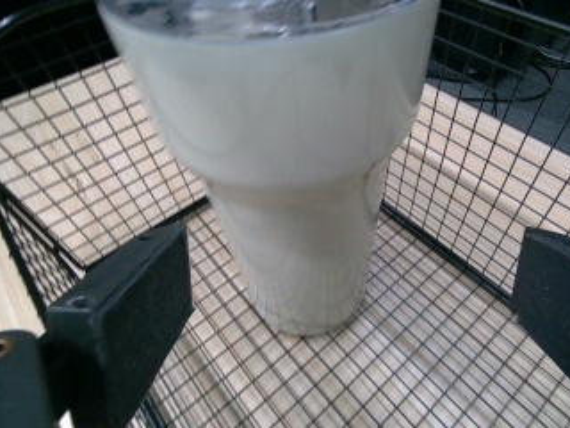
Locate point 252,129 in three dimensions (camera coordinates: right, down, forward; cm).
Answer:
(-0.8, -2.2, 10.0)

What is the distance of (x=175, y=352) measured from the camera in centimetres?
24.0

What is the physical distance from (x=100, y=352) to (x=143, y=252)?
23mm

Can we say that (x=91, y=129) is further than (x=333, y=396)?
Yes

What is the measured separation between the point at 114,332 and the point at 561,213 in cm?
32.3

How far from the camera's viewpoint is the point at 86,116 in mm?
421

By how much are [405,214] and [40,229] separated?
24.5 centimetres

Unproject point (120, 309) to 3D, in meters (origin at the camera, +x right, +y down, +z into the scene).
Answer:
(-0.027, 0.016, 0.066)

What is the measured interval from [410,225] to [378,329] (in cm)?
8.6

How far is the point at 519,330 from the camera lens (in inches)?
9.01

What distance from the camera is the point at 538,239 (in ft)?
0.270

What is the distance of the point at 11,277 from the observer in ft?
0.968

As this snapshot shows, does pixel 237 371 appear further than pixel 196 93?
Yes

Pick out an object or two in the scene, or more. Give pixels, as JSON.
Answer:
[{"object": "black wire basket", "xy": [490, 179]}]

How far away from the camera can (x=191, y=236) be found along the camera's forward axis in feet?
0.995

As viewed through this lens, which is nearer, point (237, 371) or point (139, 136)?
point (237, 371)

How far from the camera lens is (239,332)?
0.248 meters

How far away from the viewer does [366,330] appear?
239 mm
